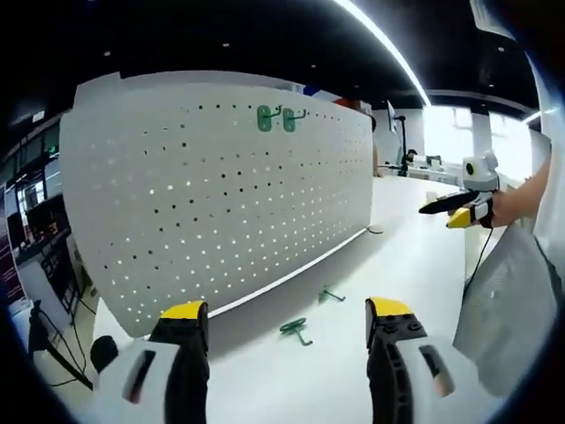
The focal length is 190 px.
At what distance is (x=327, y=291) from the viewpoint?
1.068 feet

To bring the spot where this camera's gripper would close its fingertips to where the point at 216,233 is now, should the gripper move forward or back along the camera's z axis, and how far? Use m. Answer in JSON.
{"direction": "forward", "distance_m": 0.139}

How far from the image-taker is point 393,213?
2.316ft

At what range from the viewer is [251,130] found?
260 mm

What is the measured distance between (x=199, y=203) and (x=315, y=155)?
0.783 ft

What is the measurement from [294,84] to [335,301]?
3053 mm

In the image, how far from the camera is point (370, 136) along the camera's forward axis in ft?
1.63

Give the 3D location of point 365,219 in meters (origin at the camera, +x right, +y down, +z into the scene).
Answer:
(0.259, 0.014, 0.565)

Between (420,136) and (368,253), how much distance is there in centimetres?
572.5

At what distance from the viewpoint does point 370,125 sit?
1.597 ft

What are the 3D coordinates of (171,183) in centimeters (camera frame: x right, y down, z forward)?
(-14.6, -4.1, 20.6)

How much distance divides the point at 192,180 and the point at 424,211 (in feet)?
1.35

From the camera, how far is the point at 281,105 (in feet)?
0.92

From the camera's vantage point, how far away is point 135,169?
0.17 metres

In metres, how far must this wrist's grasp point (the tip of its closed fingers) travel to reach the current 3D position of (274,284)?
0.25

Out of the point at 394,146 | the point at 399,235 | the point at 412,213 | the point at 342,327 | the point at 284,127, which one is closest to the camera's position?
the point at 342,327

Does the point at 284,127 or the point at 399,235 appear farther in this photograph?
the point at 399,235

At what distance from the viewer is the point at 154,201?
0.20 meters

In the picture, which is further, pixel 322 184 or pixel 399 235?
pixel 399 235

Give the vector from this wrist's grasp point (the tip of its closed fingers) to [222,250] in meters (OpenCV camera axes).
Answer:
(-0.093, 0.004, 0.150)

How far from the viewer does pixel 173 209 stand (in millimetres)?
215

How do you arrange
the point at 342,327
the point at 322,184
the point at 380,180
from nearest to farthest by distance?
1. the point at 342,327
2. the point at 322,184
3. the point at 380,180

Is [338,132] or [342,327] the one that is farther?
[338,132]

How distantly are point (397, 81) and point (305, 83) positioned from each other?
2207mm

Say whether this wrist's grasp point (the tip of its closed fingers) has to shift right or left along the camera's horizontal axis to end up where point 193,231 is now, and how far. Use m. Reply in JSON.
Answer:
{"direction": "left", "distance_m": 0.125}

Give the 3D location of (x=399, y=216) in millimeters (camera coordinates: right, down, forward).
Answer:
(469, 7, 662)

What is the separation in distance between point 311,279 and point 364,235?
266 mm
